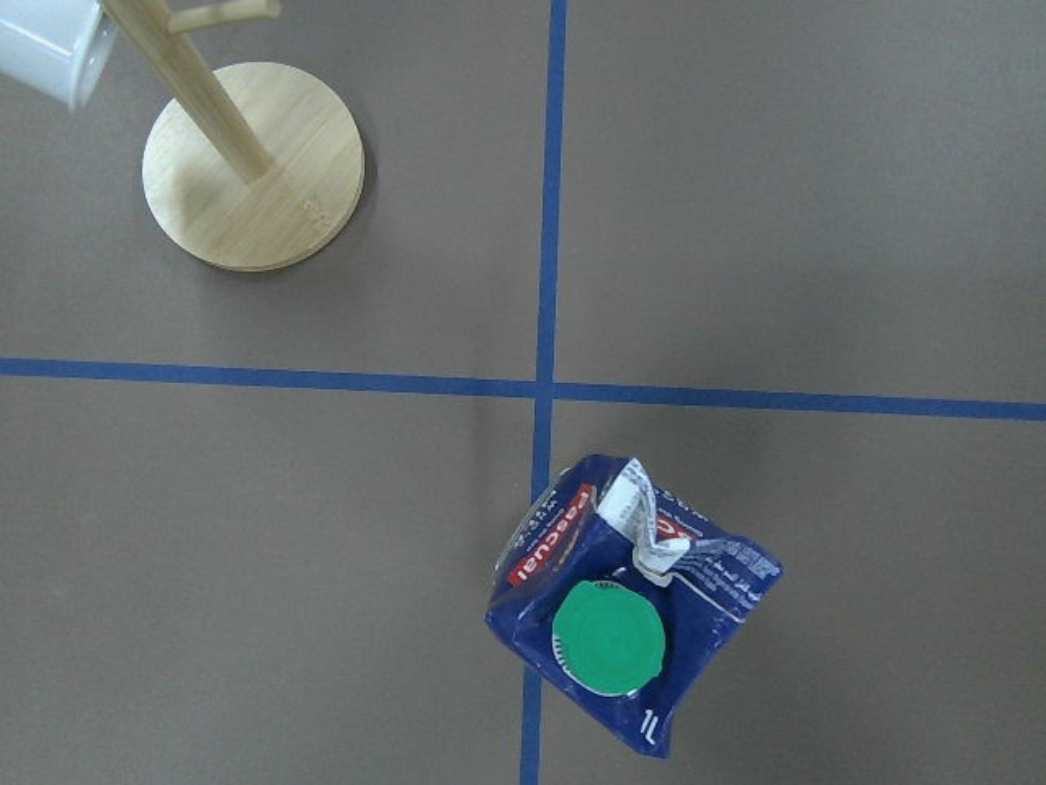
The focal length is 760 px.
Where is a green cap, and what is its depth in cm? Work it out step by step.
Location: (608, 633)
Opposite edges: (556, 613), (660, 665)
Size in pixels = √((660 - 556)² + (665 - 613)²) = 116 px
True size ≈ 3.4 cm
Distance from the camera = focal length · true size / size in pixels = 760 · 3.4 / 116 = 22.3 cm
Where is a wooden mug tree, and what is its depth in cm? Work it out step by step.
Location: (252, 164)
Opposite edges: (146, 144), (340, 100)
Size in pixels = √((340 - 146)² + (144 - 100)²) = 199 px
True size ≈ 11.3 cm
Distance from the camera = focal length · true size / size in pixels = 760 · 11.3 / 199 = 43.2 cm
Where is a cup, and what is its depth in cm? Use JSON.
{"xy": [56, 41], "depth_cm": 30.1}
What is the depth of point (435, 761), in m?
0.401
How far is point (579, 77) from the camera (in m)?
0.455
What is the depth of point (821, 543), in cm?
41.8
